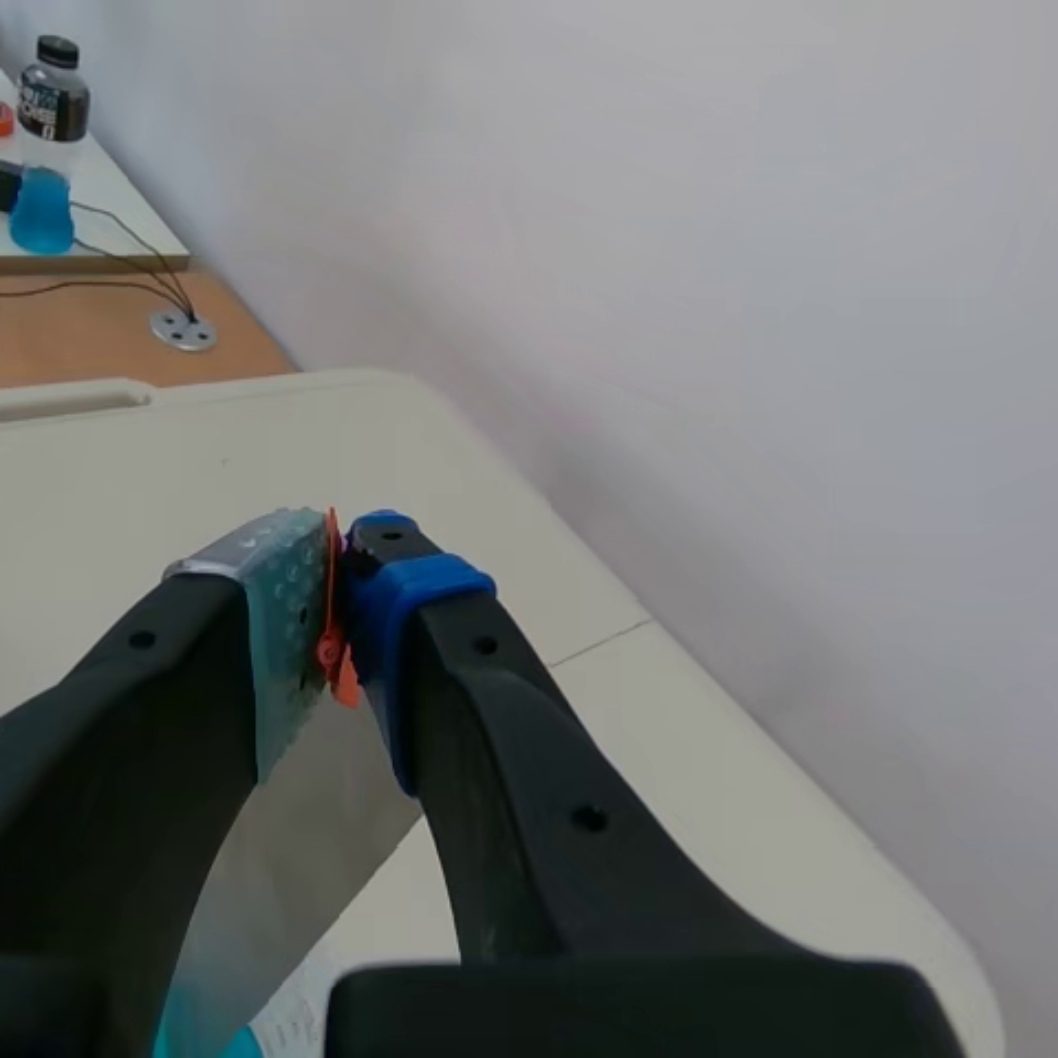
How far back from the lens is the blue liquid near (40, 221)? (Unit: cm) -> About 94.9 centimetres.
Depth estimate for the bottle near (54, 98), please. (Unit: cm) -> Roughly 85.3 centimetres from the viewpoint.
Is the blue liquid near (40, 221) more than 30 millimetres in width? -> yes
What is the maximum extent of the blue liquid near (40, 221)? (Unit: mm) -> I make the blue liquid near (40, 221) about 88 millimetres.
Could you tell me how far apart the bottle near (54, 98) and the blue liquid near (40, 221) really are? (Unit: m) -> approx 0.143 metres
